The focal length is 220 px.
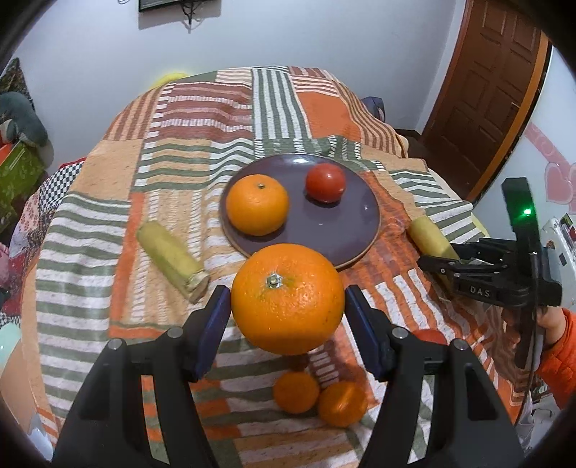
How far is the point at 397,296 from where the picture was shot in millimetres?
197

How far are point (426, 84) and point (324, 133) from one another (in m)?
1.944

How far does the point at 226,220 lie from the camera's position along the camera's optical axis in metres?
0.239

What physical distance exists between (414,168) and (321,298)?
37.6cm

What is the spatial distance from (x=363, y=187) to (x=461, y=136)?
6.435ft

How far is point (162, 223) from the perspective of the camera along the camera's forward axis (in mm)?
252

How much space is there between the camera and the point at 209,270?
21.0 centimetres

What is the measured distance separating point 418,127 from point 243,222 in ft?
7.680

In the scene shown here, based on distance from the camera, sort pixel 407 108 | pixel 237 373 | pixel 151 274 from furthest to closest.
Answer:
1. pixel 407 108
2. pixel 151 274
3. pixel 237 373

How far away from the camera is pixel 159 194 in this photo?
265mm

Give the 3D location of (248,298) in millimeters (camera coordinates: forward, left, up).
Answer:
(104, 19, -32)

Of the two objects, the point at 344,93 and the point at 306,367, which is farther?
the point at 344,93

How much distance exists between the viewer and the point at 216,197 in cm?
26.1

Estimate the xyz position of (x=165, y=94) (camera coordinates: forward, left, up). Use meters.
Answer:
(0.328, 0.246, 0.275)

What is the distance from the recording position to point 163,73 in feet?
2.543

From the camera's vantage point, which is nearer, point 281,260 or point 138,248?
point 281,260

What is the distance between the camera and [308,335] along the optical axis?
99mm
